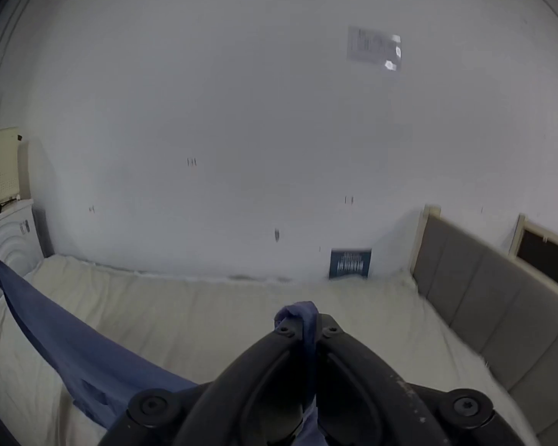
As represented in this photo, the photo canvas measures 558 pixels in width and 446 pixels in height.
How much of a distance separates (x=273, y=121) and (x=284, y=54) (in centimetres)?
26.9

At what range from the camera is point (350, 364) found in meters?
0.062

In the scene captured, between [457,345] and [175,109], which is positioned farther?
[175,109]

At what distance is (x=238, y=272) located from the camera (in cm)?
91.9

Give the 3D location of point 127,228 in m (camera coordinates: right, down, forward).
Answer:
(-0.726, 0.028, 0.888)

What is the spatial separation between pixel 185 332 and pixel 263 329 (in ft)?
0.774

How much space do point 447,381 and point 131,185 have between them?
50.35 inches

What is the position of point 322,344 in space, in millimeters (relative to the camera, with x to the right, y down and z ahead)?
(16, 49, 78)

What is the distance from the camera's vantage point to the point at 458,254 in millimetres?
510

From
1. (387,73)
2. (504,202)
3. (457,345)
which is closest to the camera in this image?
(457,345)

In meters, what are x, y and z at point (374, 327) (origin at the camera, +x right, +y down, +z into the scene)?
(0.276, 0.320, 0.561)

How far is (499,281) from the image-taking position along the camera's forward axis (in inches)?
12.97

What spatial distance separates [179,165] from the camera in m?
0.793

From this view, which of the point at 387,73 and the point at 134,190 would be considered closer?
the point at 387,73

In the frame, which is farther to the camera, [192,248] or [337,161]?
[192,248]

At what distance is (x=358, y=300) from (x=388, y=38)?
1040mm

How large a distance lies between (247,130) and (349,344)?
0.785 m

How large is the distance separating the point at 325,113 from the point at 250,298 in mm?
715

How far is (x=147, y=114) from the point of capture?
73.2 centimetres

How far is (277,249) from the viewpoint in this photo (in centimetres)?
87.8

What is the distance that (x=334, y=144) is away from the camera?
741mm

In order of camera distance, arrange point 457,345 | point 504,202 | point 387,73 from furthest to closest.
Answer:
point 504,202
point 387,73
point 457,345

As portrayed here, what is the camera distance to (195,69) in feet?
2.208
